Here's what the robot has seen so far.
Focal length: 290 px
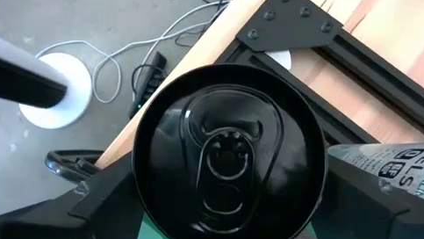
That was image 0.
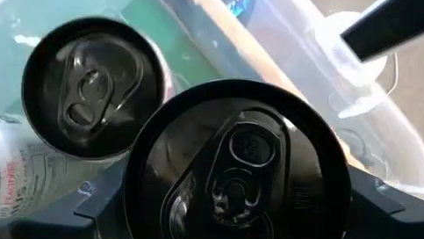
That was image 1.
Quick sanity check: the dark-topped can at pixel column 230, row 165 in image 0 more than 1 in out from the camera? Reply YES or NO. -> YES
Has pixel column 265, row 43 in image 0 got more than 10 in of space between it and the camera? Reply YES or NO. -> NO
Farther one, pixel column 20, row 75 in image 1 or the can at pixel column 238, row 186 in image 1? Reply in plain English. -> Given pixel column 20, row 75 in image 1 and the can at pixel column 238, row 186 in image 1, the farther one from the lens is pixel column 20, row 75 in image 1.
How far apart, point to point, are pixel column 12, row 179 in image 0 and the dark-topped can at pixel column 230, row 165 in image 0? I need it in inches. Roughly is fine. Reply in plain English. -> The direct distance between pixel column 12, row 179 in image 0 and the dark-topped can at pixel column 230, row 165 in image 0 works out to 50 in.
